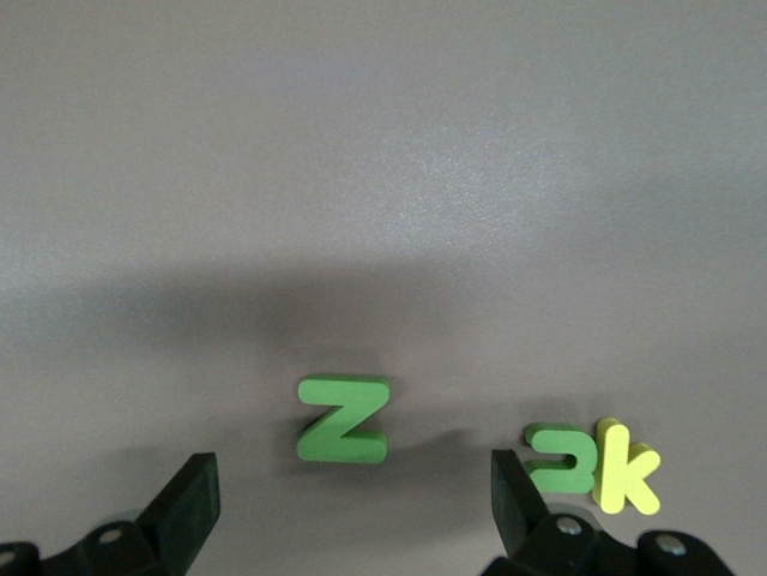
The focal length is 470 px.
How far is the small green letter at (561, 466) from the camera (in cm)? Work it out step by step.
Physical size ≈ 2.5 cm
Edge pixels: (561, 424), (561, 492)
Apparent size = 492 - 424 = 68 px
Depth = focal length * physical size / apparent size = 470 * 2.5 / 68 = 17.3 cm
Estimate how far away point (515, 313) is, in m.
0.167
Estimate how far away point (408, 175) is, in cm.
16.2
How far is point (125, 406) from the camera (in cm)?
16.5
